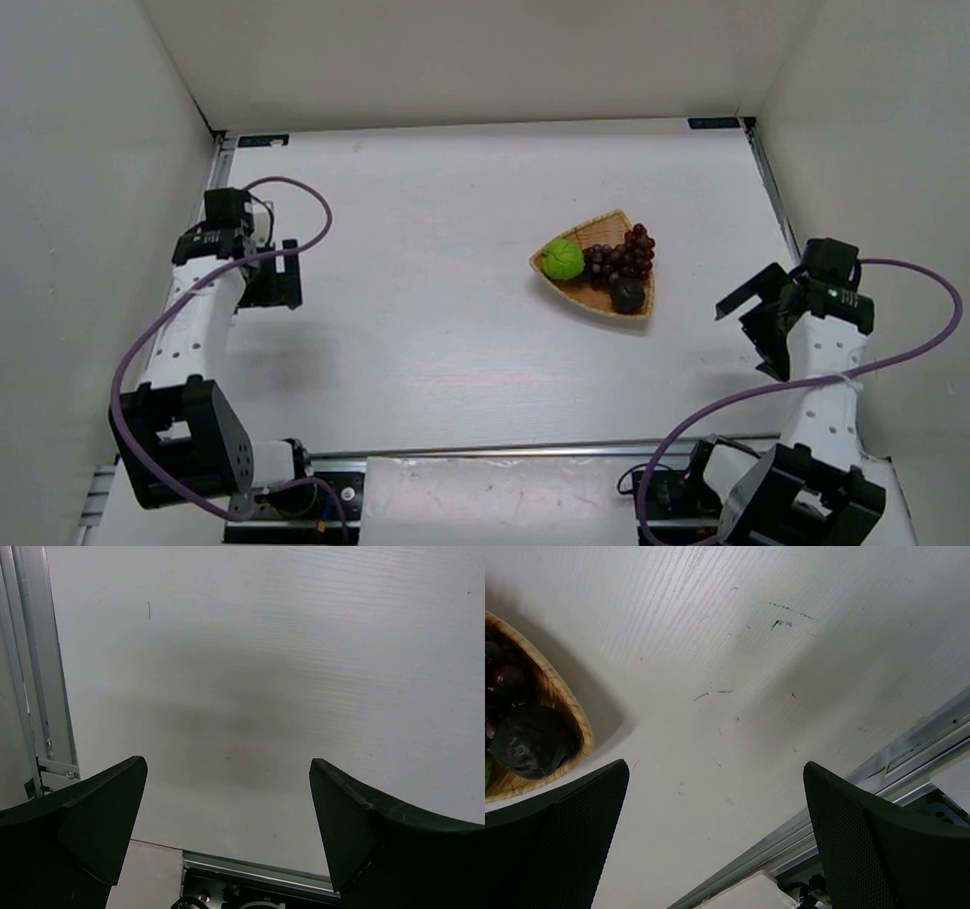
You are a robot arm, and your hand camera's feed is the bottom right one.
how much do we shift the wrist sideways to center the fingers on the dark fruit seen at (531,749)
(in metres)
left: 0.145

How far ahead, along the approach direction, is the bowl seen at (536,728) from the gripper fingers, in metres? Digits only.
0.066

How far does the bowl seen at (536,728) sit to either side of the jaws, in metres?
left: 0.144

The dark fruit seen at (531,749) — how far ahead of the fingertips along the approach axis, in metres? Digits only.
0.050

